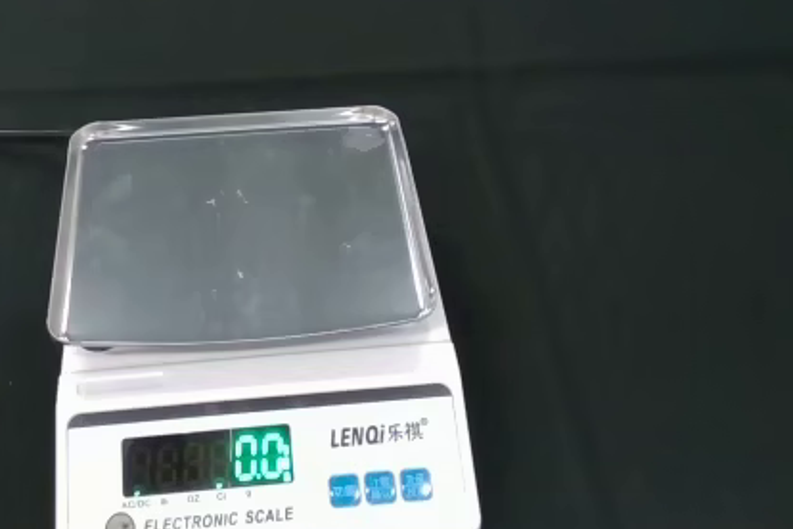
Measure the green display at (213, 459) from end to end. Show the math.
True span ≈ 7.6 cm
Endpoints: (123, 468), (291, 453)
Span in pixels = √((291 − 123)² + (468 − 453)²) = 169 px
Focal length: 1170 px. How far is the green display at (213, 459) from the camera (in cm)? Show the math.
Depth = focal length × true span / span in pixels = 1170 × 7.6 / 169 = 52.6 cm
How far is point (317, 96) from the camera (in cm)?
78.8
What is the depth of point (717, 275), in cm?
66.3
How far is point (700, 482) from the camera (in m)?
0.564
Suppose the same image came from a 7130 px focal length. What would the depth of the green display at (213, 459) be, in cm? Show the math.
Depth = focal length × true span / span in pixels = 7130 × 7.6 / 169 = 320.6 cm
